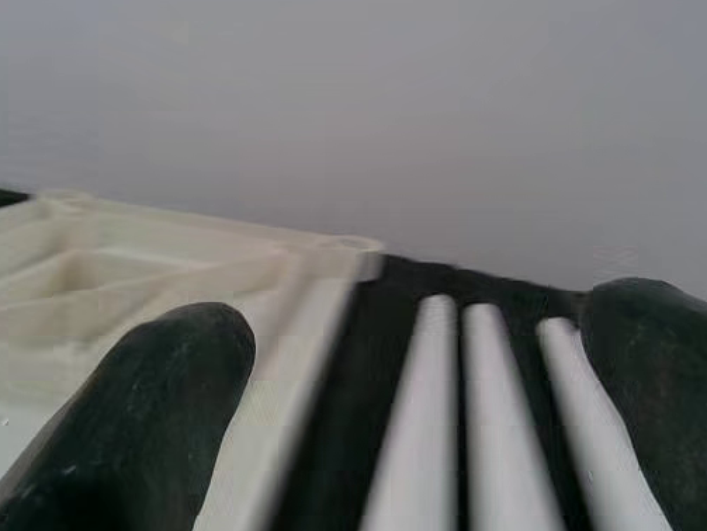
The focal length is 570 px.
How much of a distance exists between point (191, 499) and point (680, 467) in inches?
2.54

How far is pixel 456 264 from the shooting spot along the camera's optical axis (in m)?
0.545

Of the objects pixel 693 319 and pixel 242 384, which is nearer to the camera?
pixel 693 319

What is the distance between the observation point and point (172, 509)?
0.235ft

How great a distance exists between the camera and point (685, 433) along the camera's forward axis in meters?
0.071

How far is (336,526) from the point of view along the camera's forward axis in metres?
0.249

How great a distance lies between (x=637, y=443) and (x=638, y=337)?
0.018 meters

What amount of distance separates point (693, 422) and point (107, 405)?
70mm

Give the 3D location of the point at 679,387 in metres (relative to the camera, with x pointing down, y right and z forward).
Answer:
(0.015, 0.041, 0.071)

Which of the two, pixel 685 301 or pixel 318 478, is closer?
pixel 685 301

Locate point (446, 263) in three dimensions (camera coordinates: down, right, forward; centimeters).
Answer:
(-0.3, 8.9, 54.5)

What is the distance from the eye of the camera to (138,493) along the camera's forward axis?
63 mm

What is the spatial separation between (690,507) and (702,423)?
0.011 m

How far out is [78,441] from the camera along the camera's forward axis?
0.197 feet

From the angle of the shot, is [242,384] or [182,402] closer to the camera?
[182,402]

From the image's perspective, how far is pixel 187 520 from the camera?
78mm

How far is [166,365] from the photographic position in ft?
0.236
